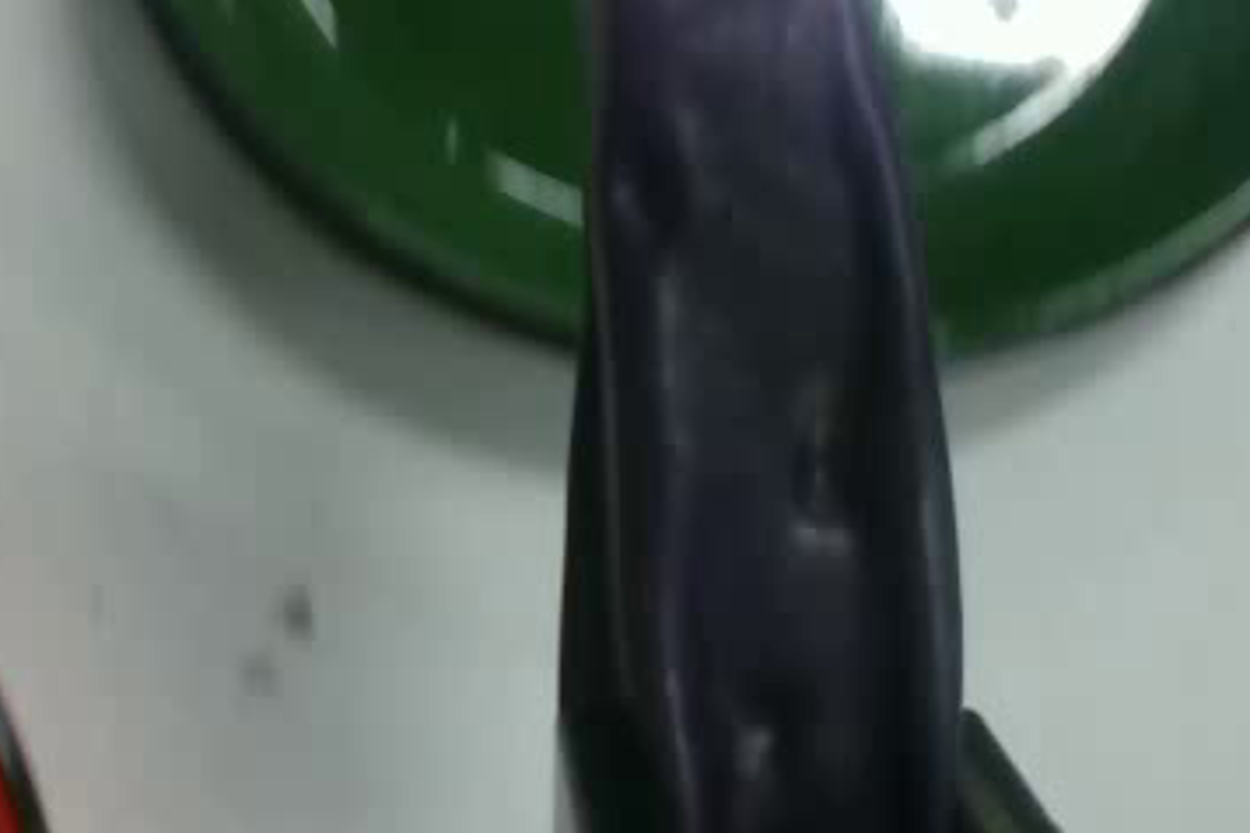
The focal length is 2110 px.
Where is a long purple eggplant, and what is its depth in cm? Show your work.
Location: (761, 582)
Edge pixels: (583, 380), (933, 371)
Size in the image = sqrt((933 - 583)^2 + (380 - 371)^2) = 350 px
Actual size: about 2.7 cm
Depth = focal length * actual size / size in the image = 2110 * 2.7 / 350 = 16.3 cm
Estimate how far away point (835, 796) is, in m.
0.154
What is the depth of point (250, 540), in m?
0.352
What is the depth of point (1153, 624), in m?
0.343
